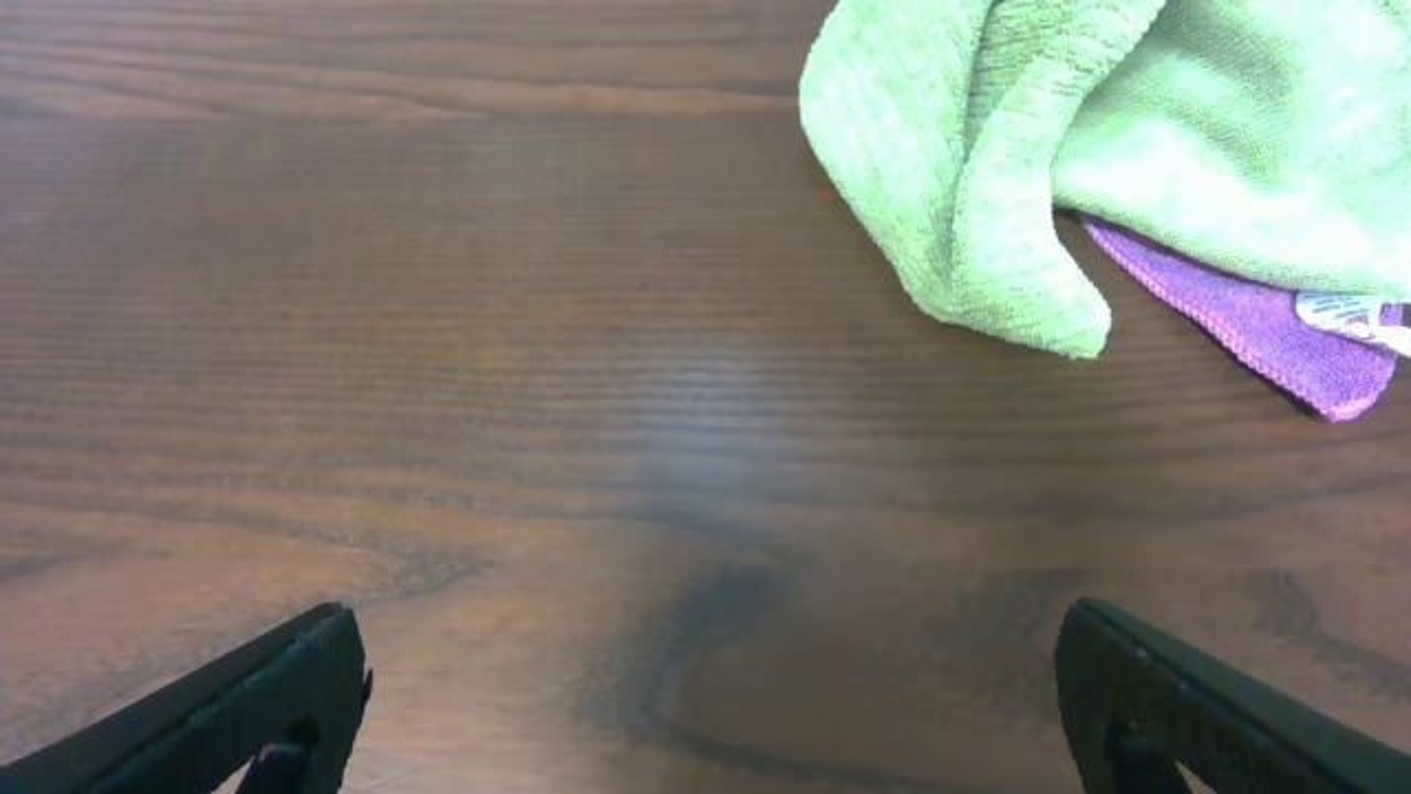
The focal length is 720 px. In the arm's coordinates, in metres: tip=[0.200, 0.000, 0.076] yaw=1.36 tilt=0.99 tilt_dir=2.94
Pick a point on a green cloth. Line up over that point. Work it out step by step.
Green cloth: pixel (1198, 120)
Spot straight below the gripper: (705, 737)
Offset right in the picture ≈ 0.157 m
Offset up in the picture ≈ 0.172 m
Picture right, in the arm's axes = (cos(yaw), sin(yaw)) = (cos(1.36), sin(1.36)) = (0.209, 0.978)
Picture up, in the arm's axes = (-sin(yaw), cos(yaw)) = (-0.978, 0.209)
Move = offset right × picture right + offset up × picture up = 0.157 × (0.209, 0.978) + 0.172 × (-0.978, 0.209) = (-0.135, 0.189) m
Goal = tip + move = (0.200, 0.000) + (-0.135, 0.189) = (0.065, 0.189) m
Length of the move = √((-0.135)² + 0.189²) = 0.232 m
Lined up before the move (within 0.02 m)? 0.232 ≥ 0.02, so no
